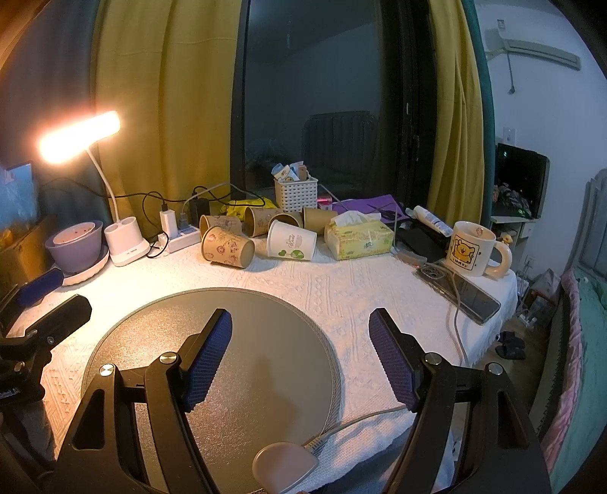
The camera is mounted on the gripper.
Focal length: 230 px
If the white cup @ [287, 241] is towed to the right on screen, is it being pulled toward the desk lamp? no
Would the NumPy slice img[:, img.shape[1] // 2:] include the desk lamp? no
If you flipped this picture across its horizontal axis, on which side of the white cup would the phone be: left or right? right
